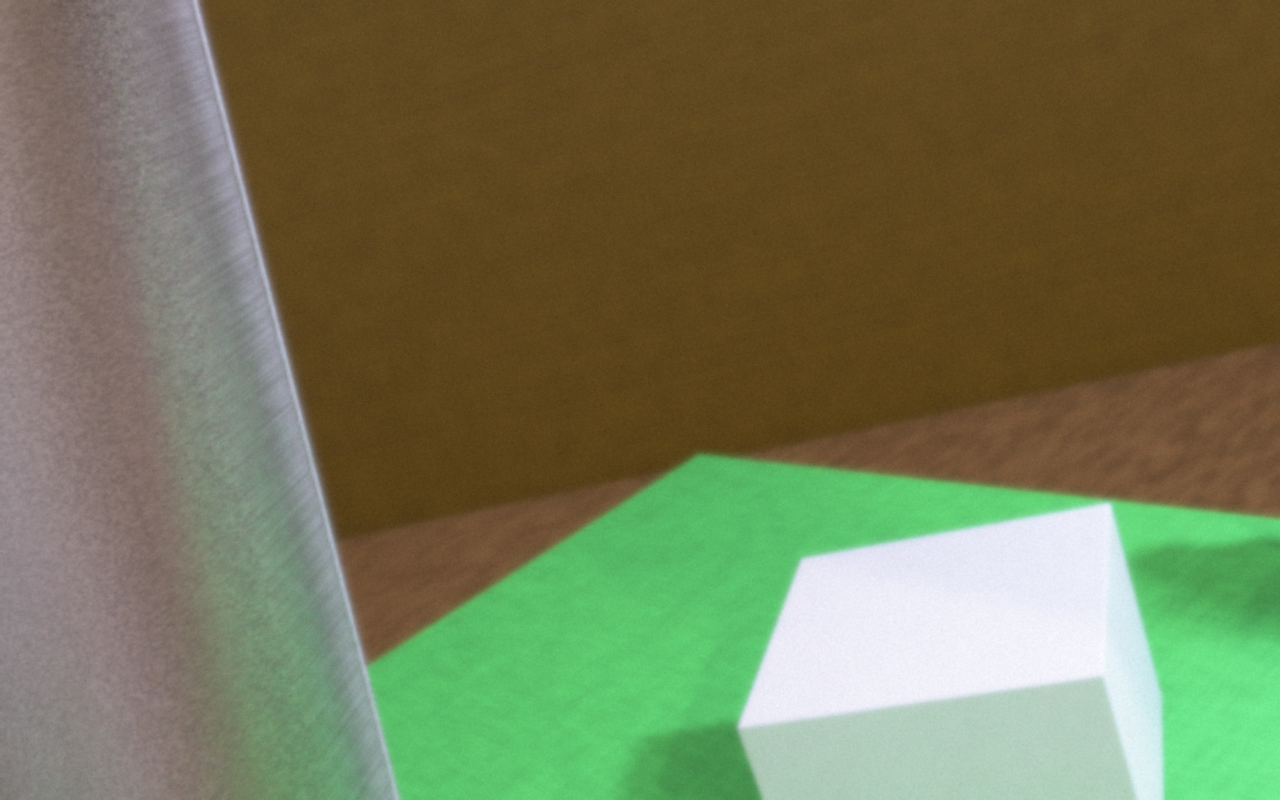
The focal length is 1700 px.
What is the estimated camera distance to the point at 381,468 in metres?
3.902

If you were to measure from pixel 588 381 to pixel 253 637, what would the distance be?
3.451m

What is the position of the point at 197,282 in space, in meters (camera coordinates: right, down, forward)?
(-0.057, -0.015, 0.219)

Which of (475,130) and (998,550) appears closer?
(998,550)

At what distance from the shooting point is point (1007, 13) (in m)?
3.161

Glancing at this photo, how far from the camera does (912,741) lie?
0.619 metres

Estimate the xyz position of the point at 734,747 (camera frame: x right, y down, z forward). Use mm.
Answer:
(45, 166, 814)

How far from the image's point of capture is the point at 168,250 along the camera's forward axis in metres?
0.214

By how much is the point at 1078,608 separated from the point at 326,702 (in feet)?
1.458

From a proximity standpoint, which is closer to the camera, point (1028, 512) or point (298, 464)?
point (298, 464)

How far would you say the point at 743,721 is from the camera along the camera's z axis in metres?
0.639

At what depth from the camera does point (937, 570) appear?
70.1 centimetres

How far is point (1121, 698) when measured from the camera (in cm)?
61.9

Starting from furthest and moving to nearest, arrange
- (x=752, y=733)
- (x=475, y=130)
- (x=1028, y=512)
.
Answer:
(x=475, y=130) → (x=1028, y=512) → (x=752, y=733)

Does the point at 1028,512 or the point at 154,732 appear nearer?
the point at 154,732

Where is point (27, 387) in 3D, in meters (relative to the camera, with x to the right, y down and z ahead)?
(-0.074, -0.002, 0.205)

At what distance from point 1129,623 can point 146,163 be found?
0.553 m

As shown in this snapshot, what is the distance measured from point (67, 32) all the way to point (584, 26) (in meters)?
3.251

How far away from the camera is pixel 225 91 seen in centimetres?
363.2

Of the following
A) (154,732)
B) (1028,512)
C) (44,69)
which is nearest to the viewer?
(44,69)

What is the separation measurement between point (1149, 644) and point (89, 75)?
66.5 centimetres

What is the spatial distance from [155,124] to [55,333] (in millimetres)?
29

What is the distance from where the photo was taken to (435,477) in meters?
3.874
